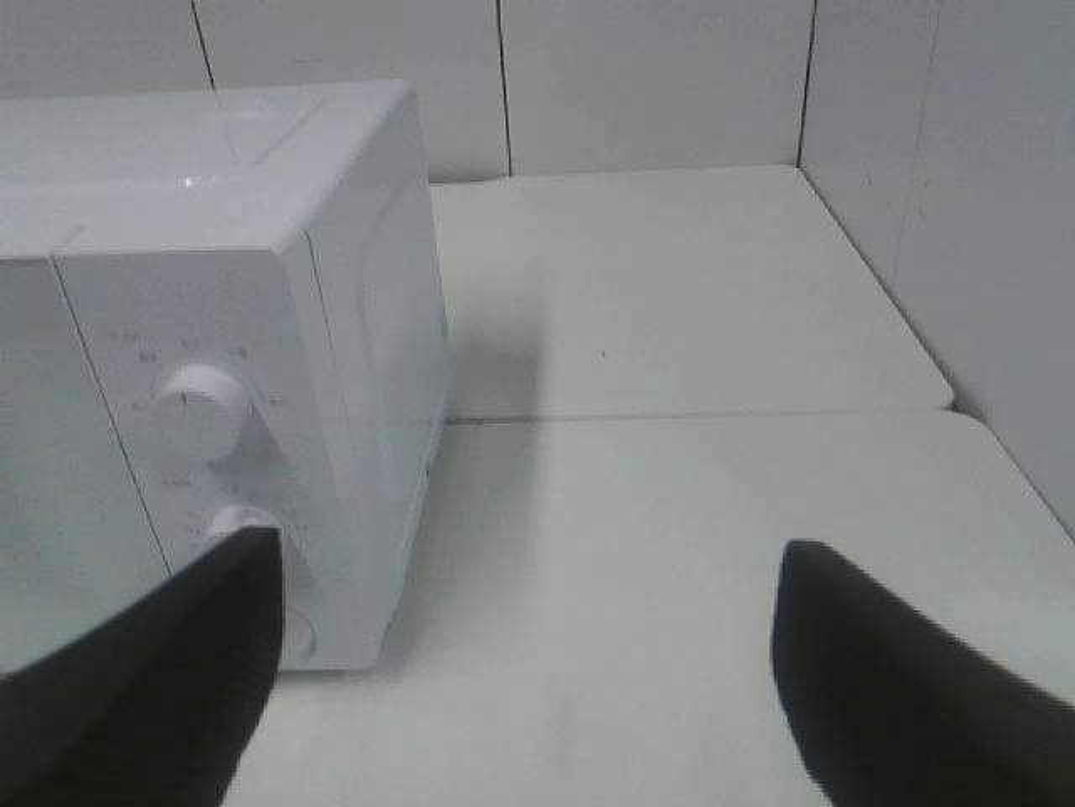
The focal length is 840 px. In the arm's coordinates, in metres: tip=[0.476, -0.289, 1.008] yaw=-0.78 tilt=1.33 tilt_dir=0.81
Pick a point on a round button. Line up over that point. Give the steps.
Round button: at (204, 407)
Going straight down, the gripper lands: below the picture
Error right in the picture ≈ -0.138 m
Error up in the picture ≈ 0.194 m
Picture right, in the arm's axes = (cos(yaw), sin(yaw)) = (cos(-0.78), sin(-0.78)) = (0.711, -0.703)
Picture up, in the arm's axes = (-sin(yaw), cos(yaw)) = (0.703, 0.711)
Move = error right * picture right + error up * picture up = -0.138 * (0.711, -0.703) + 0.194 * (0.703, 0.711) = (0.038, 0.235) m
Target = tip + move = (0.476, -0.289) + (0.038, 0.235) = (0.514, -0.054) m
Length of the move = sqrt(0.038^2 + 0.235^2) = 0.238 m
Lined up before the move (within 0.02 m)? 0.238 >= 0.02, so no
